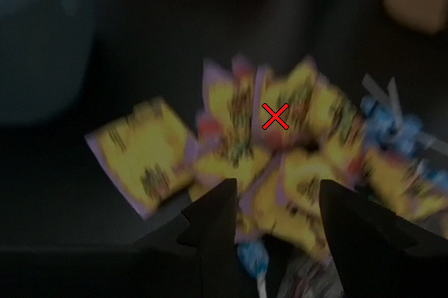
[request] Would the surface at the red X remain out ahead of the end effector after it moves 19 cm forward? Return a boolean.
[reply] False
